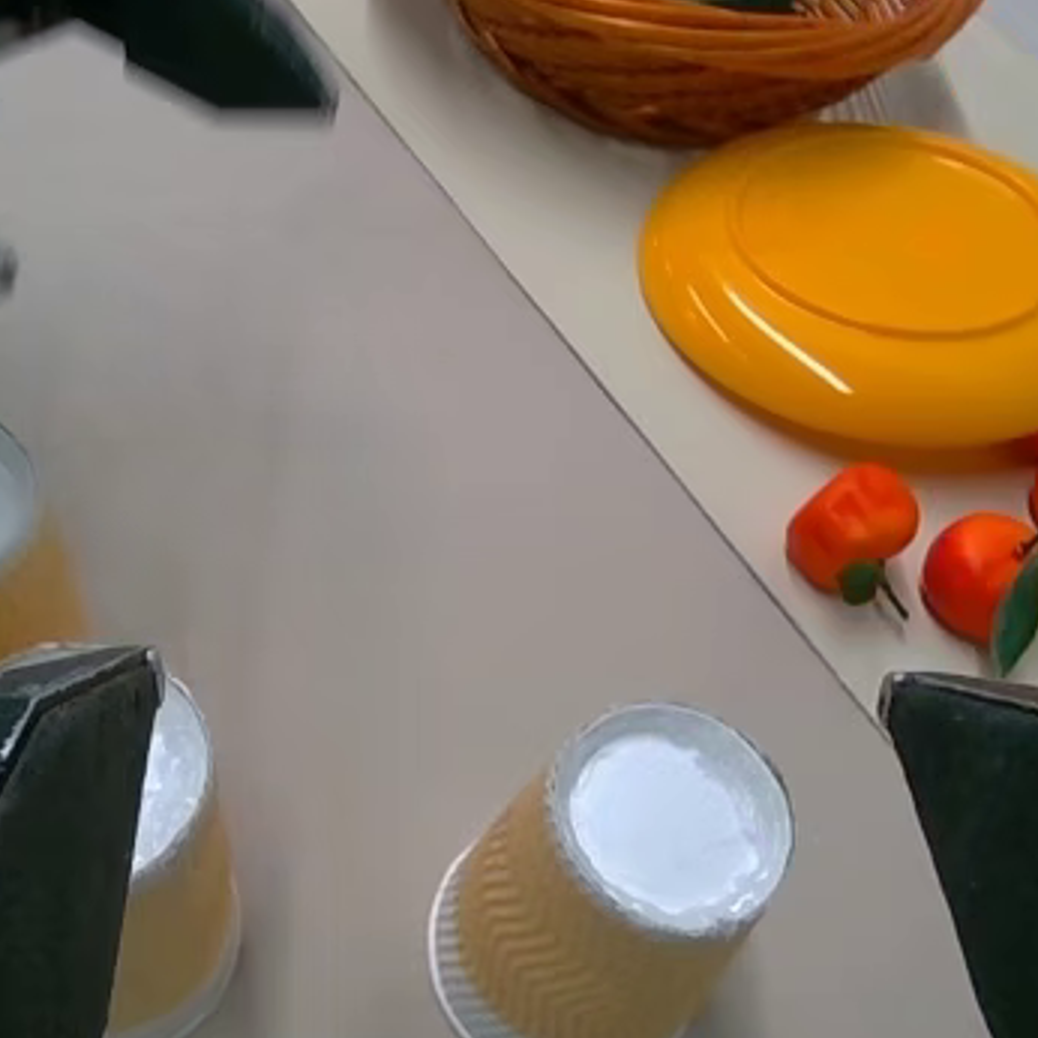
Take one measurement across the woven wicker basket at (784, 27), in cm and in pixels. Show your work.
True span ≈ 21.9 cm
Edge pixels: (463, 27), (961, 27)
Apparent span = 961 - 463 = 498 px
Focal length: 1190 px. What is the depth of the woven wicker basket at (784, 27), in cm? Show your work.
Depth = focal length · true span / apparent span = 1190 · 21.9 / 498 = 52.3 cm
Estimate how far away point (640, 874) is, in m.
0.237
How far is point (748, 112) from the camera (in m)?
0.508
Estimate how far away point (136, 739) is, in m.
0.097
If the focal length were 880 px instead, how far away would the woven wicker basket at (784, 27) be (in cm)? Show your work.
Depth = focal length · true span / apparent span = 880 · 21.9 / 498 = 38.7 cm
